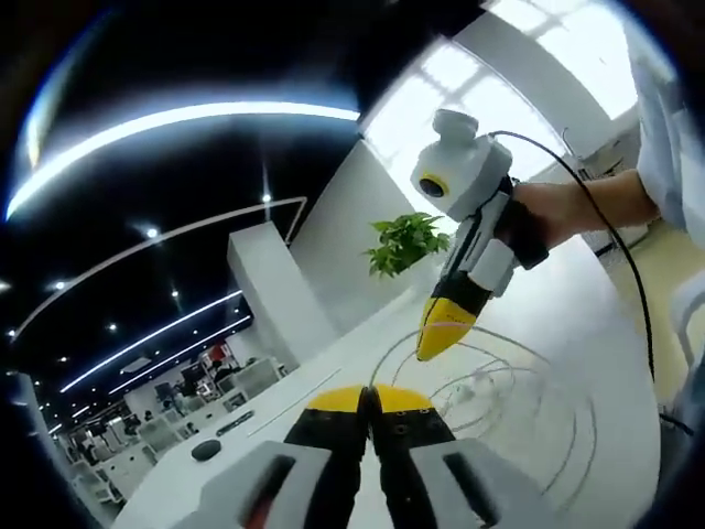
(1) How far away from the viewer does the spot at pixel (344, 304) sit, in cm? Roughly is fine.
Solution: It's 389 centimeters away.
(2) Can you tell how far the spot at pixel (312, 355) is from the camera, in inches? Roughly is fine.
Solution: 107 inches, roughly.
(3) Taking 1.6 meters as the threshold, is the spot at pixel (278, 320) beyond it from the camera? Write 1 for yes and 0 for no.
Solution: 1
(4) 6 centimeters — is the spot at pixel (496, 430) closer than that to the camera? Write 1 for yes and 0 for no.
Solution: 0
